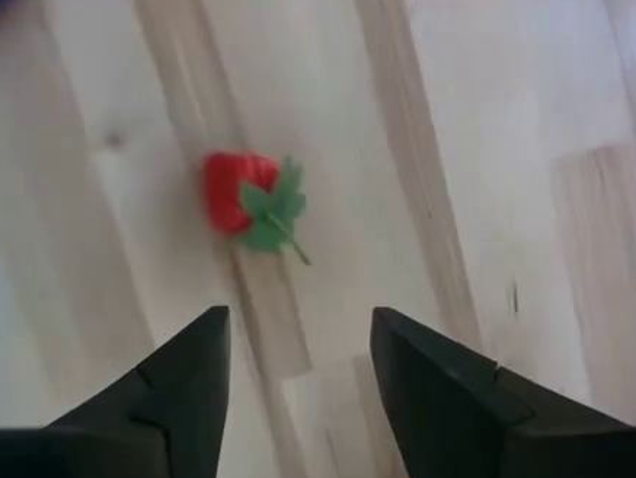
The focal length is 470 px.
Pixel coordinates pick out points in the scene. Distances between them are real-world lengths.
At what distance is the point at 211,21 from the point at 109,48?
0.039 m

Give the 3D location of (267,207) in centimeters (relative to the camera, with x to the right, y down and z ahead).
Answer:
(-2.0, -1.2, 17.8)

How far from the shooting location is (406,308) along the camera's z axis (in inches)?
7.83

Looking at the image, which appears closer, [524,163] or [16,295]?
[16,295]

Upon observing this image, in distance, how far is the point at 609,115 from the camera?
0.209m

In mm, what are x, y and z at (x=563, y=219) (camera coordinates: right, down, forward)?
(102, -8, 210)

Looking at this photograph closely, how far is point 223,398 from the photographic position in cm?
9.2

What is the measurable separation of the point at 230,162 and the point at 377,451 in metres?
0.134

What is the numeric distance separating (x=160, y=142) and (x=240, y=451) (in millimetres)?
127

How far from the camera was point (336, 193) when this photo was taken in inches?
7.43

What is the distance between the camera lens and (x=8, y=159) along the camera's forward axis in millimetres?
162

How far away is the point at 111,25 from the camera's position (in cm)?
16.6

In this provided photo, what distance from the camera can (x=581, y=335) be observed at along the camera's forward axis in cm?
21.7

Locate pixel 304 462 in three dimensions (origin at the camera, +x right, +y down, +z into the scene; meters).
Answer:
(-0.006, 0.093, 0.196)

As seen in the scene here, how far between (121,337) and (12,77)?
103 millimetres

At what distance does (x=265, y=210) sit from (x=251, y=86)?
47 mm

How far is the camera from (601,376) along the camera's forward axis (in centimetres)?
22.1

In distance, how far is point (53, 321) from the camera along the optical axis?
17.0 centimetres

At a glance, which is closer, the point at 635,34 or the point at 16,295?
the point at 16,295

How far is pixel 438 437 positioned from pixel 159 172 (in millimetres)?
136
